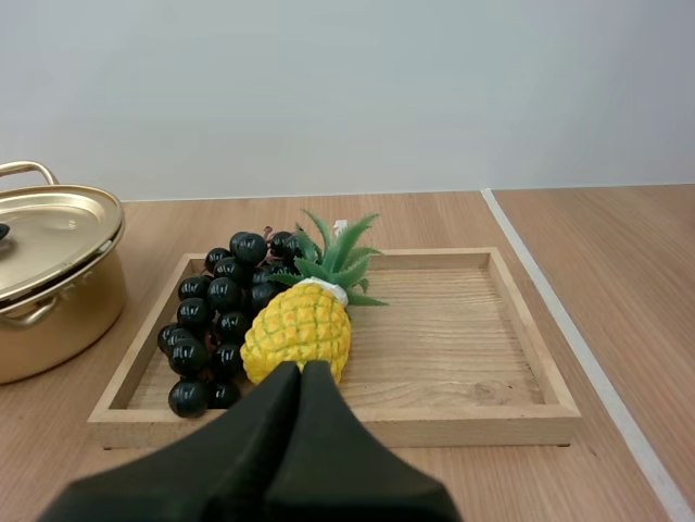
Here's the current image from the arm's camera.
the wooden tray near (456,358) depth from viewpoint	0.271 m
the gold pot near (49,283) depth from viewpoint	0.247 m
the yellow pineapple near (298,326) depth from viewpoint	0.218 m
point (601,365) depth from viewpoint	0.271 m
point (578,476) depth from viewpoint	0.214 m
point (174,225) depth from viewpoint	0.442 m
